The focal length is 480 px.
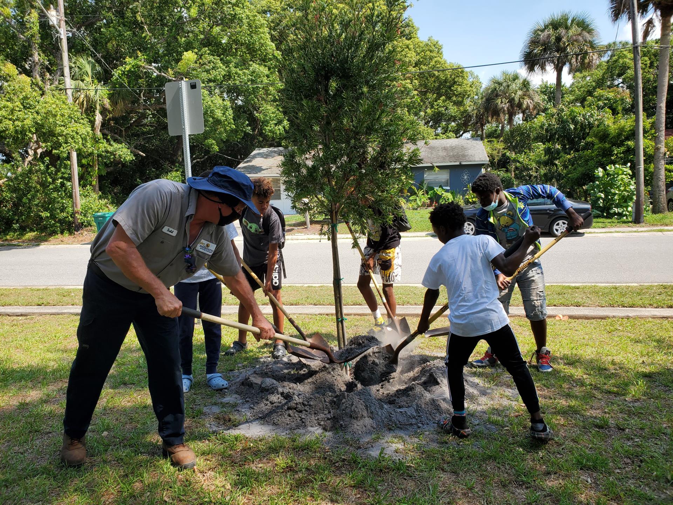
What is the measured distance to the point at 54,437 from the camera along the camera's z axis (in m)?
3.48

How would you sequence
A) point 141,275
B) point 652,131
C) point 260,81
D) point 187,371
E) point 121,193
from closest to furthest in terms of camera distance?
1. point 141,275
2. point 187,371
3. point 652,131
4. point 260,81
5. point 121,193

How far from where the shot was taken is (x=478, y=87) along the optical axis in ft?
133

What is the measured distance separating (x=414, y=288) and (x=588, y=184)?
14.6 m

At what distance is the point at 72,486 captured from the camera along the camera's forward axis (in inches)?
113

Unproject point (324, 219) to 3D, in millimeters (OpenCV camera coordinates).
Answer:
(-112, -307, 4406)

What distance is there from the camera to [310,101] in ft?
12.8

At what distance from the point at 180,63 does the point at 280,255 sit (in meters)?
19.5

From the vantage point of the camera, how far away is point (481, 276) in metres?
3.16

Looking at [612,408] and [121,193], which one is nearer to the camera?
[612,408]

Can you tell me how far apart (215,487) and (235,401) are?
1.29 m

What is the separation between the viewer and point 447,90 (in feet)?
123

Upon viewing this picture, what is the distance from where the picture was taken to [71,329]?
20.7 feet

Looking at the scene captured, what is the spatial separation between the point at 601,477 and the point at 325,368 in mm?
2381

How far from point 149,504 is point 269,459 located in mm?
764

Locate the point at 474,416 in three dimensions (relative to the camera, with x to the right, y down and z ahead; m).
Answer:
(1.06, 1.26, 3.65)

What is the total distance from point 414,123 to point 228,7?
22.6 meters

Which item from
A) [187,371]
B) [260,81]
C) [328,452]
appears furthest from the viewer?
[260,81]

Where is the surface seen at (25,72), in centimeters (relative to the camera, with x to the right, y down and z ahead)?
(-1438, -834, 2202)

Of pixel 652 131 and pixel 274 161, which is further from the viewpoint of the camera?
pixel 274 161

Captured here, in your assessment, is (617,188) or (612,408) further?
(617,188)

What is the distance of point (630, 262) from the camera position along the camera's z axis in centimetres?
995

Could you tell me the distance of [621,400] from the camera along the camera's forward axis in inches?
149
